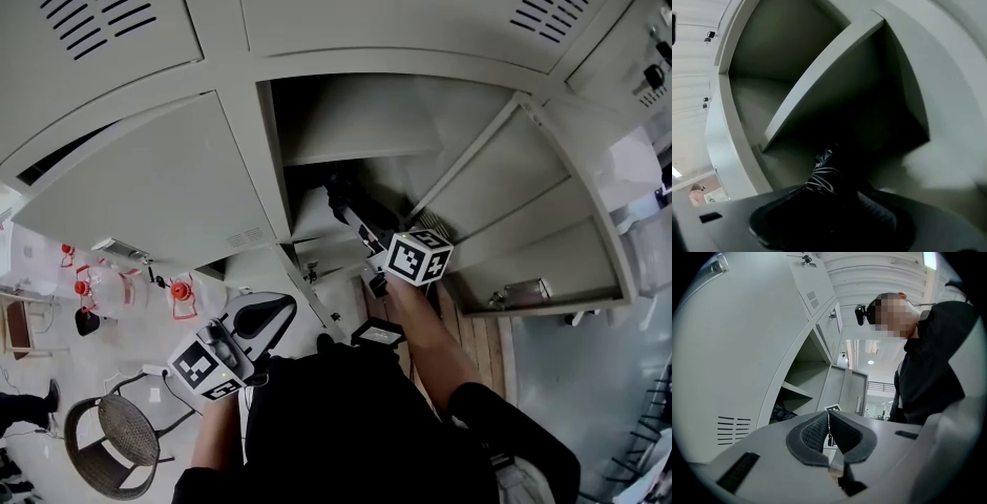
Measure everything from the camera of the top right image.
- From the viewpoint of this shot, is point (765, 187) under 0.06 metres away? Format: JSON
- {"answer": false}
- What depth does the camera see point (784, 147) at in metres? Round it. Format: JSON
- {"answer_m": 0.24}
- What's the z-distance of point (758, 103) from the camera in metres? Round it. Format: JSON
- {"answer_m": 0.25}
